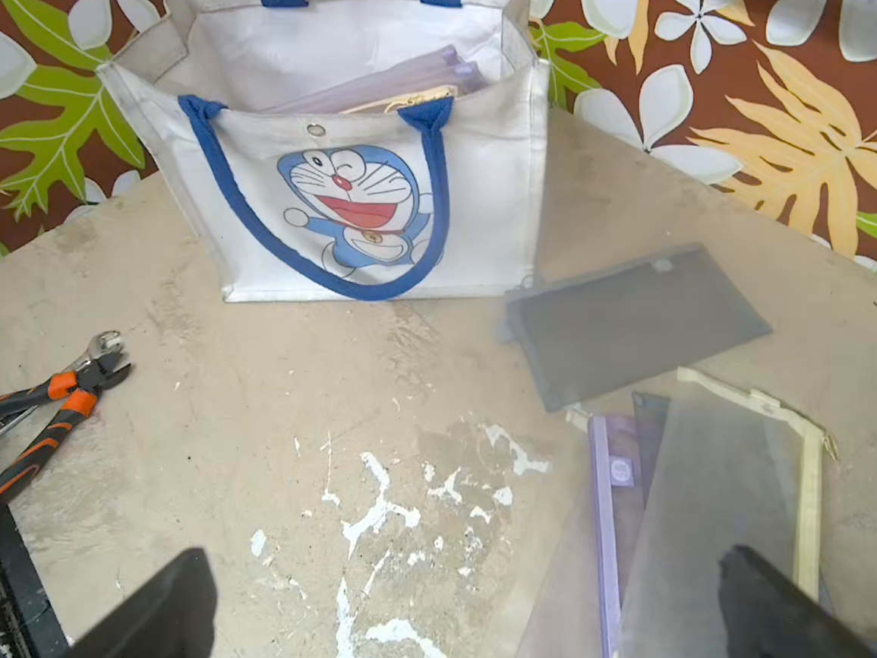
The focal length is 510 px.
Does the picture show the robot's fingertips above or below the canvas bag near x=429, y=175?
Below
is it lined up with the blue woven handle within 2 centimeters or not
Nope
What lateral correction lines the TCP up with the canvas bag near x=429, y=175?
Left: 2.8 centimeters
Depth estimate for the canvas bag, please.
36.6 centimeters
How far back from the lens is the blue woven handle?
32.9 centimeters
